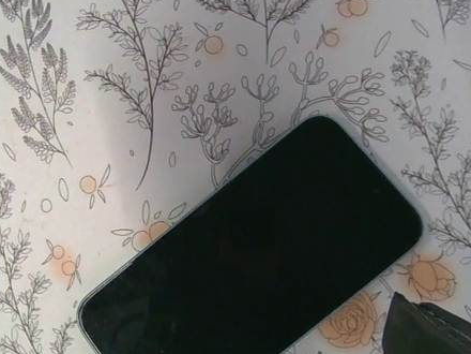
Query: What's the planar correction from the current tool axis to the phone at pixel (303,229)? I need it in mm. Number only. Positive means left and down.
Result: (-51, 36)
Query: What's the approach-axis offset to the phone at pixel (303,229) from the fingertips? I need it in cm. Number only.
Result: 9.8
